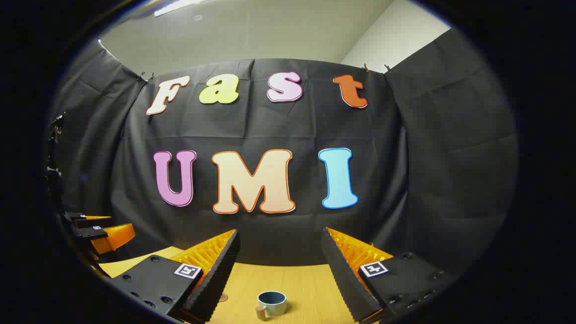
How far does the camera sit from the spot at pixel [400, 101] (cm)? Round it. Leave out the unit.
86
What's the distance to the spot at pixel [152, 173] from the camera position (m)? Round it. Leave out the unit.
0.62
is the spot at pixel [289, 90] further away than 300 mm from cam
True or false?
True
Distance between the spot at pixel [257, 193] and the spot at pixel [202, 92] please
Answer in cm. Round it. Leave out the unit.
71
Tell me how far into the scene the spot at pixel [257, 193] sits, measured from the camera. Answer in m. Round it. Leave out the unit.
0.67
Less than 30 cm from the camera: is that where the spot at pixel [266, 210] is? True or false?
False
